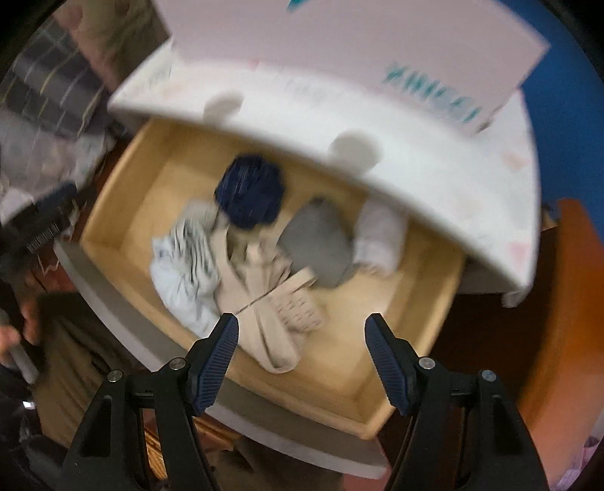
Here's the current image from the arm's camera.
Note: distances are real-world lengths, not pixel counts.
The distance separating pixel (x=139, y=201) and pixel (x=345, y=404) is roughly 0.38 m.
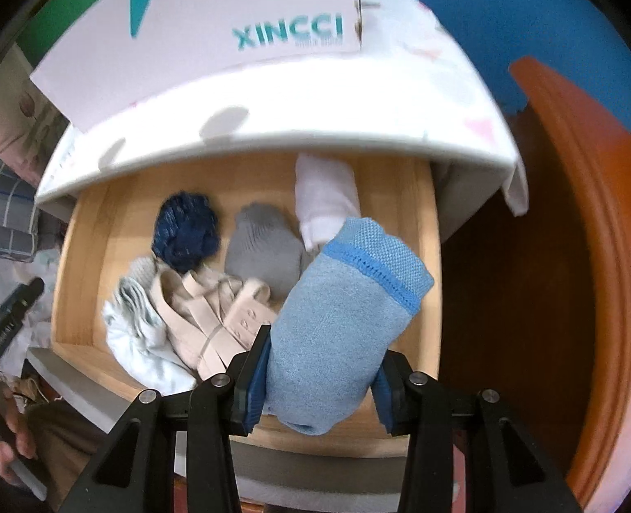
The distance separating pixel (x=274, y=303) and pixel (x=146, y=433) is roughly 0.17 m.
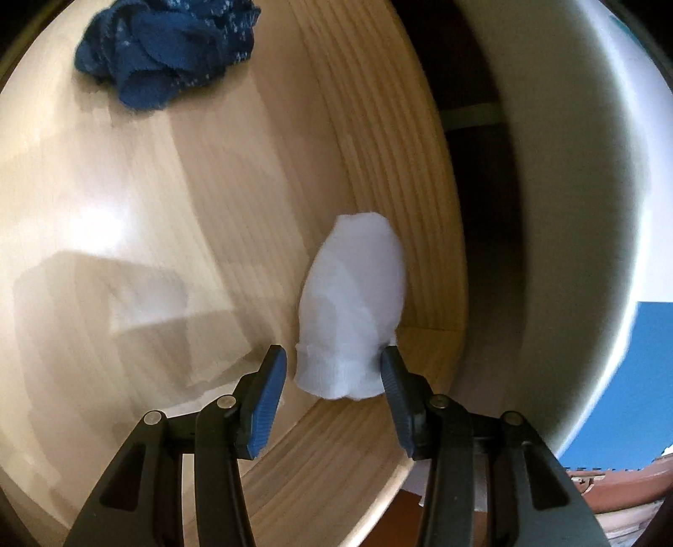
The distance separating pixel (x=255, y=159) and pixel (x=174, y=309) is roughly 0.07 m.
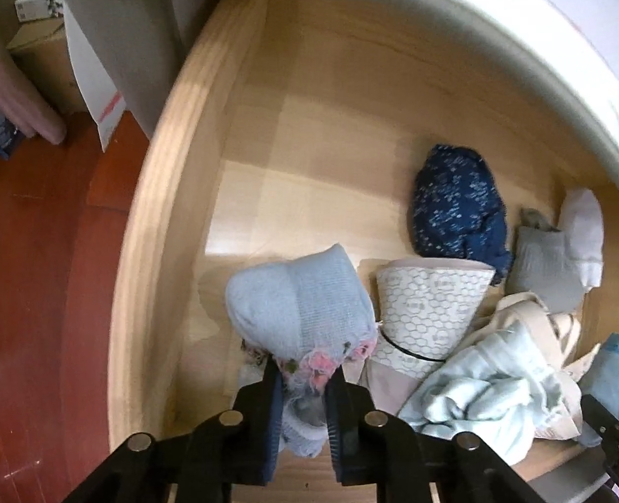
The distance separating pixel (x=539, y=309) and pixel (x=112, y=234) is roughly 0.56 m.
